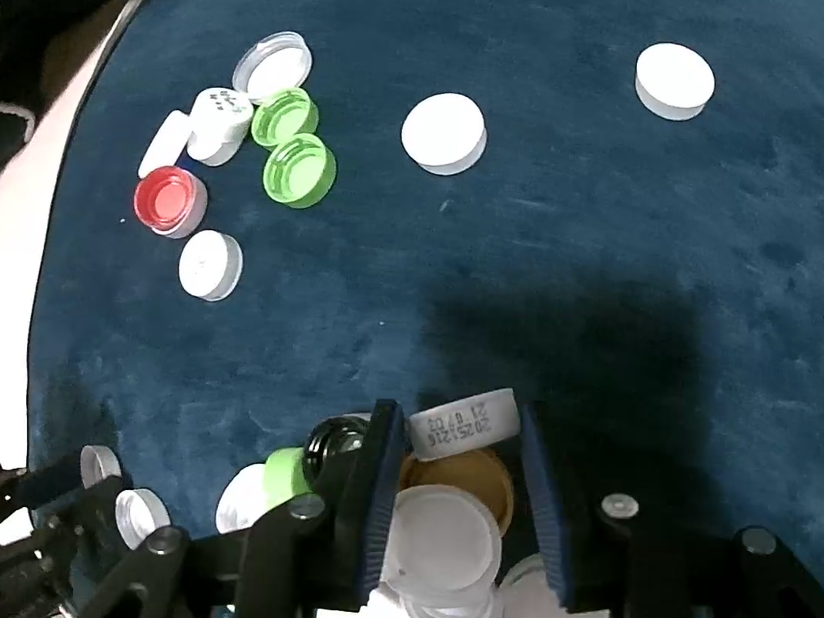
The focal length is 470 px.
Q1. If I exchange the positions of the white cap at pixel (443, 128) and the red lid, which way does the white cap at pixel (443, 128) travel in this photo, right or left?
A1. left

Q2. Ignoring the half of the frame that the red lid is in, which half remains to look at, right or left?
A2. right

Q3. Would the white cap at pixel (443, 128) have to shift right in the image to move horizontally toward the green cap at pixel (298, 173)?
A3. no

